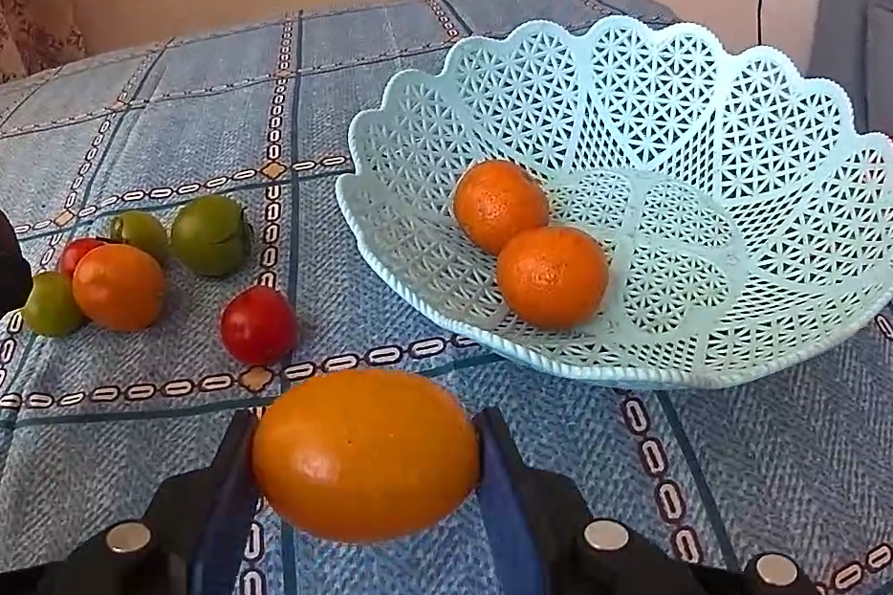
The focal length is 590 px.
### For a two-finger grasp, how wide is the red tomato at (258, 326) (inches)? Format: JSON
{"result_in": 1.1}

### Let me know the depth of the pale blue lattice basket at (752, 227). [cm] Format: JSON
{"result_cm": 21.3}

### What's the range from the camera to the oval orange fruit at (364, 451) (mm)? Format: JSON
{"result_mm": 100}

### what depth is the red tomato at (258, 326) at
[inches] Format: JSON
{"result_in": 8.1}

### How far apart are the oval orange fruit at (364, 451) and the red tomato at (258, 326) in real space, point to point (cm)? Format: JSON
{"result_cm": 11.2}

